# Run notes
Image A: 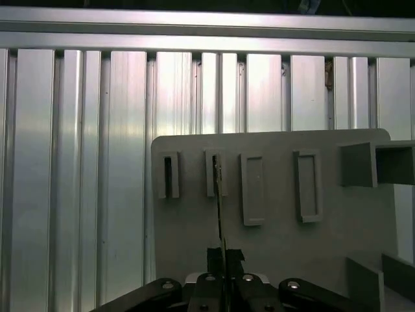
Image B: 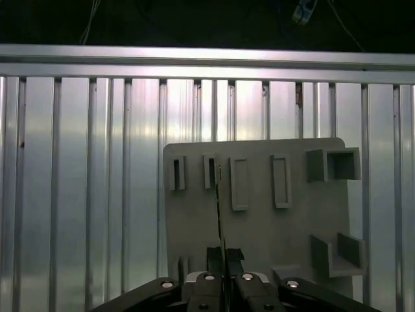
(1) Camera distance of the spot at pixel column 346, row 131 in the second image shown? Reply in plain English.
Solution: 30.0 centimetres.
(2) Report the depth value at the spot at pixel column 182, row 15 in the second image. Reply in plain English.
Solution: Roughly 111.6 centimetres.
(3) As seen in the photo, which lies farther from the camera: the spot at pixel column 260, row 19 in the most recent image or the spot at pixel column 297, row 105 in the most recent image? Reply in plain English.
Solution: The spot at pixel column 260, row 19 in the most recent image is further away.
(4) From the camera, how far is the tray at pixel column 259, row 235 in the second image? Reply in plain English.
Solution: Around 28.4 centimetres.
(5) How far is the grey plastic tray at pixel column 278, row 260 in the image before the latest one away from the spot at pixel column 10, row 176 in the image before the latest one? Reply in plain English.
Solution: It's about 23.8 centimetres.
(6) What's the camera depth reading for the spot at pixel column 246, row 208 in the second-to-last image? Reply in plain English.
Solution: Its depth is about 20.4 centimetres.
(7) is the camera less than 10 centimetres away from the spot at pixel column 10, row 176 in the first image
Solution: No.
